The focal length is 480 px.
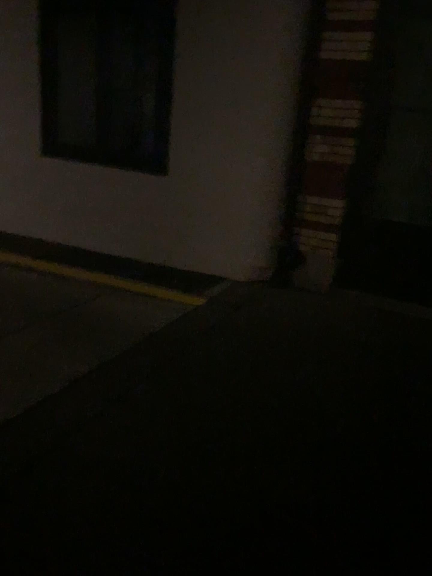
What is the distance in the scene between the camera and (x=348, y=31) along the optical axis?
3.65 meters

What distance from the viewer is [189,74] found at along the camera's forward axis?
13.6ft

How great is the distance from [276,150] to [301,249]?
878 millimetres

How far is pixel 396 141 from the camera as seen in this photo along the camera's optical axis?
394 centimetres

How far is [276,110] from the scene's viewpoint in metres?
3.88

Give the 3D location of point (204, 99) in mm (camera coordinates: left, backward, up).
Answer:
(89, -4129, 1565)

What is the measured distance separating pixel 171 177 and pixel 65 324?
6.03 ft

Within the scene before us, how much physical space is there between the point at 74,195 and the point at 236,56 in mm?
2129

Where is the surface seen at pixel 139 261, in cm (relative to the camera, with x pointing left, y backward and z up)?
(75, -478, 21)

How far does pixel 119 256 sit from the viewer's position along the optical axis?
4863 millimetres

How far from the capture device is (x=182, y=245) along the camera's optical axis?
15.1 feet

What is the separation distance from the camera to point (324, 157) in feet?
13.0

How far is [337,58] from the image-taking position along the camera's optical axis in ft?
12.2

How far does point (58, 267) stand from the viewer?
14.6 feet

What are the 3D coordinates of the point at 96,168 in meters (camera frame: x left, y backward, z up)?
(1.17, -4.78, 1.12)

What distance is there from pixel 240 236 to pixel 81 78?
2.19 m
